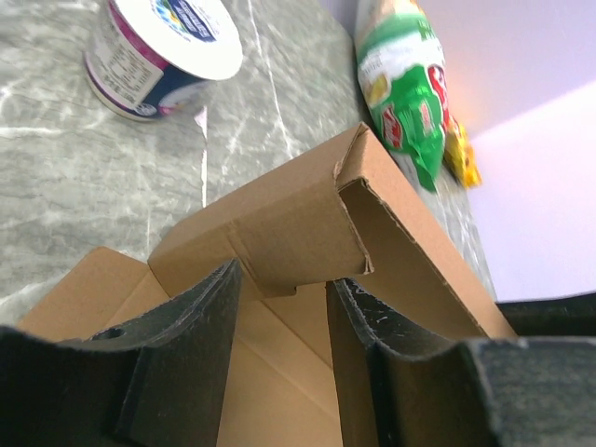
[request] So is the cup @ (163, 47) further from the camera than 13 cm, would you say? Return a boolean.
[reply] True
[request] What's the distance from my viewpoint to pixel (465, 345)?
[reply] About 0.035 m.
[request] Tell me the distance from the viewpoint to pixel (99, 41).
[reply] About 0.175 m.
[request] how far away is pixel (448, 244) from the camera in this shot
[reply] About 0.145 m.
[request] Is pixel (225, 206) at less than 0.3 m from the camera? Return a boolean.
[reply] True
